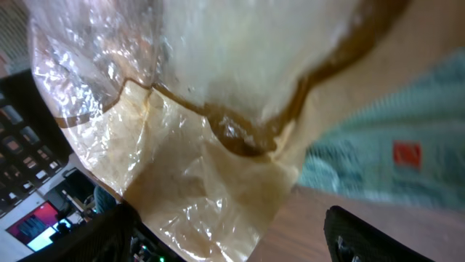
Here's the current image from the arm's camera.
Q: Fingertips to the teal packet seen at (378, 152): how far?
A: 0.061 m.
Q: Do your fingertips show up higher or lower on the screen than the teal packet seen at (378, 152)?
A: Lower.
